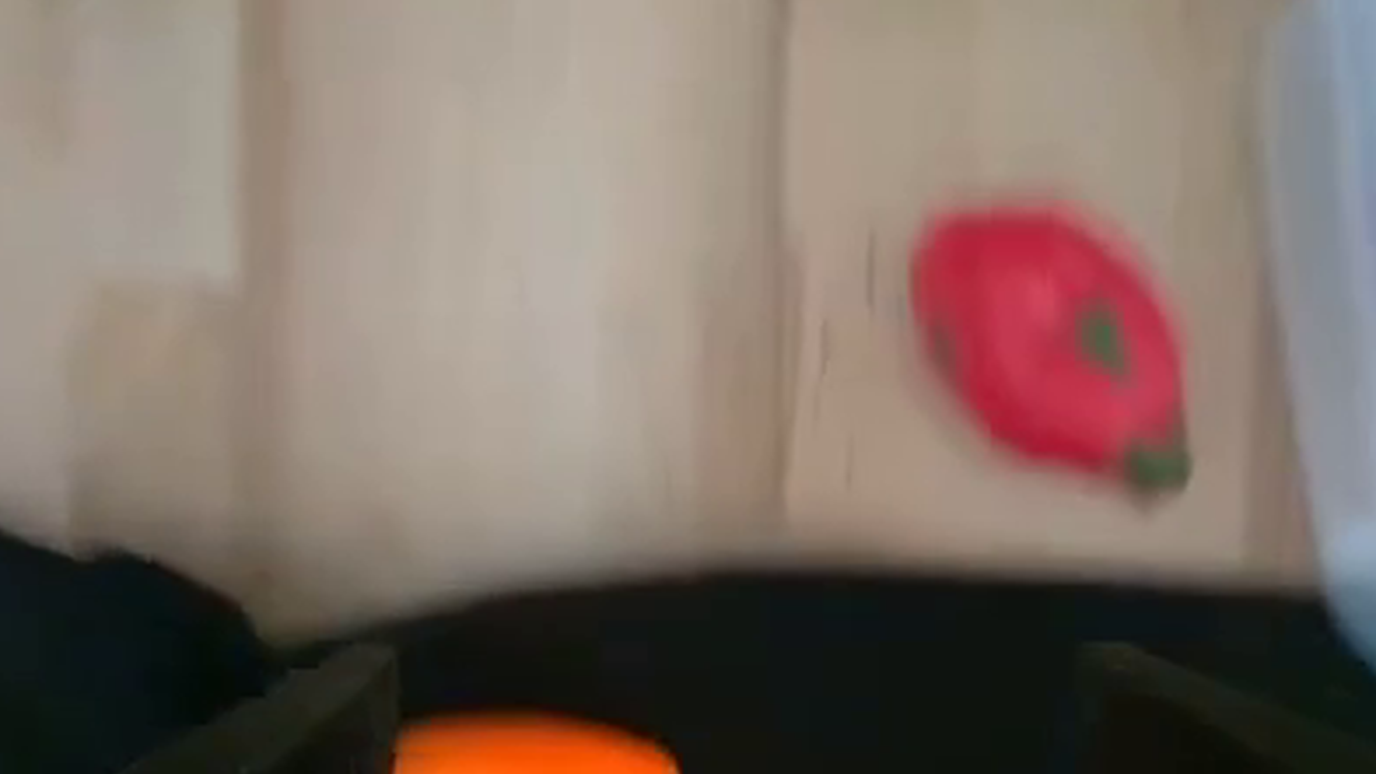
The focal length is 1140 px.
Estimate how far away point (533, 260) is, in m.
0.281
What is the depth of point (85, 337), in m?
0.293
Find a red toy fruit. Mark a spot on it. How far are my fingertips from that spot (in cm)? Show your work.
Where the fingertips would meet: pixel (760, 690), depth ≈ 10.9 cm
Red toy fruit: pixel (1041, 309), depth ≈ 22.7 cm
Forward = object depth − fingertip depth = 22.7 − 10.9 = 11.8 cm
Right of the fingertips ≈ 6.8 cm
Down from the fingertips ≈ -5.6 cm
Distance = √(forward² + right² + down²) = √(11.8² + 6.8² + (-5.6)²) = 14.7 cm
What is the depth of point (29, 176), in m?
0.292
